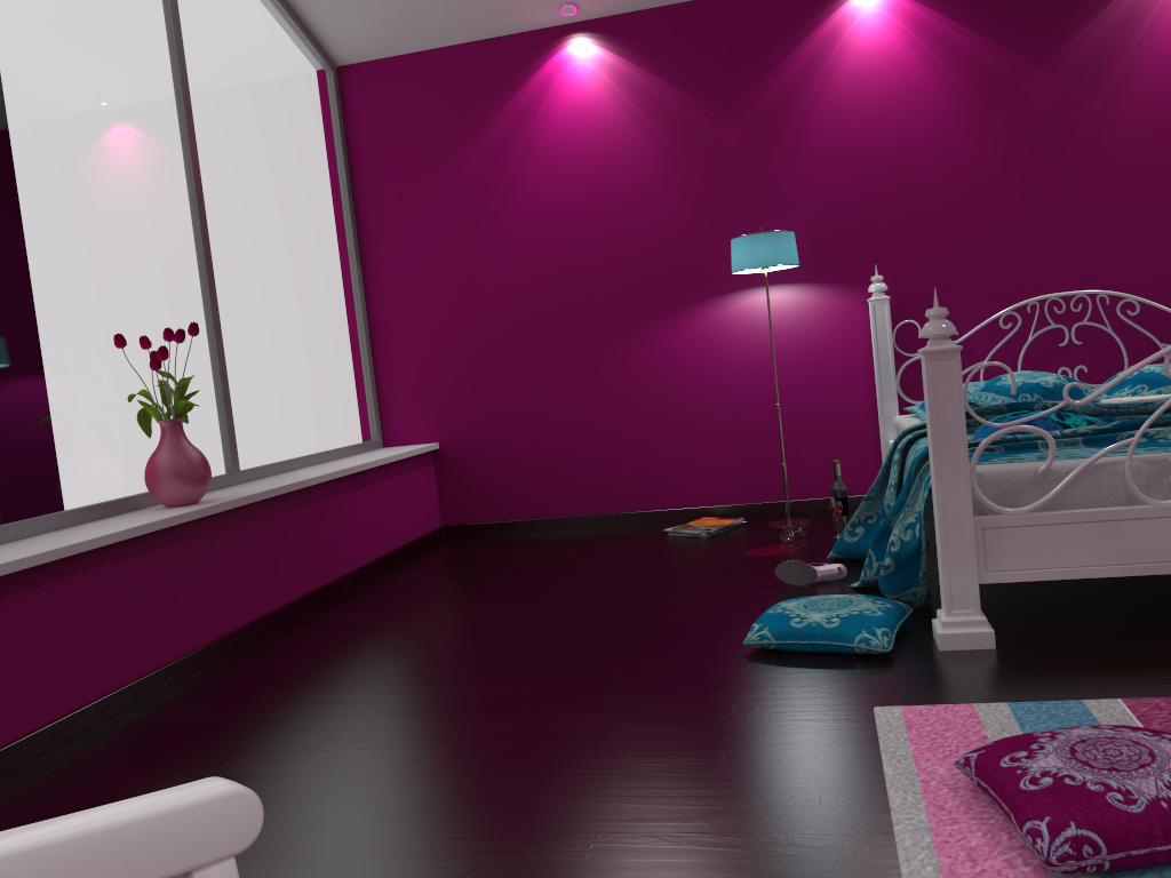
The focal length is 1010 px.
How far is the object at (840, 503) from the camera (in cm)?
434.5
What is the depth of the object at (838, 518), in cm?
422.8
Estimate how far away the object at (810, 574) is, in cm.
349.6
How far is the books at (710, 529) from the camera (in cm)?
475.2
